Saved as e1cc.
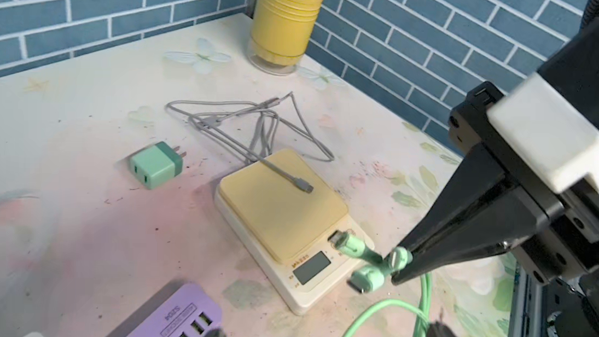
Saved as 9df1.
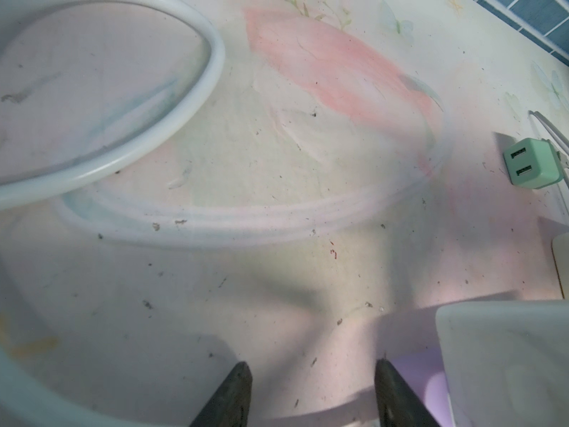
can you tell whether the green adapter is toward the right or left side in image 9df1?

right

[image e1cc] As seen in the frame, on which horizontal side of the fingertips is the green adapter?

left

